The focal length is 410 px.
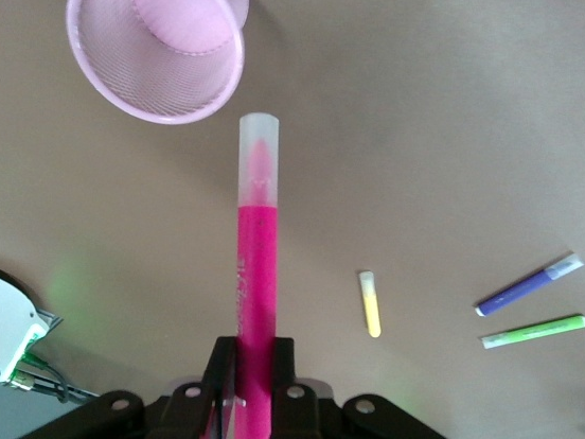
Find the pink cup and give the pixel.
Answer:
(157, 40)

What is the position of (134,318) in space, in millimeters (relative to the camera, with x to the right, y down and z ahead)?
(-219, 137, 557)

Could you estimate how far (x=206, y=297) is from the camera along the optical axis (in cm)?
52.4

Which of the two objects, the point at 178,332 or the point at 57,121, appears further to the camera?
the point at 178,332

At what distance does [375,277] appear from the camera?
1.633 ft

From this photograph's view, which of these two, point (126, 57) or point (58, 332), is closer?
point (126, 57)

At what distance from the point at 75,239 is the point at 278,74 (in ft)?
0.971

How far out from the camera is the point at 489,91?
0.333m

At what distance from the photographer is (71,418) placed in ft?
0.335

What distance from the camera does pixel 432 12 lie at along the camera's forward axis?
291 millimetres

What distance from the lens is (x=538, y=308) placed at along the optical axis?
542mm

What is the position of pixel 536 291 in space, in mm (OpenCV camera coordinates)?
(304, 89, 517)

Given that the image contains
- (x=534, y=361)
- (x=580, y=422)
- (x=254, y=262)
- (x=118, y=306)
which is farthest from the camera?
(x=580, y=422)

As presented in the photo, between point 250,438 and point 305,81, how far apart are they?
26.1 centimetres

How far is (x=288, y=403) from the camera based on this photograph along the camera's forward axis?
0.113m

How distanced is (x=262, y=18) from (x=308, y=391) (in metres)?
0.261

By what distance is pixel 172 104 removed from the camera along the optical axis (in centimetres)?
25.1

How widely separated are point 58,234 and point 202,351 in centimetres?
28.3
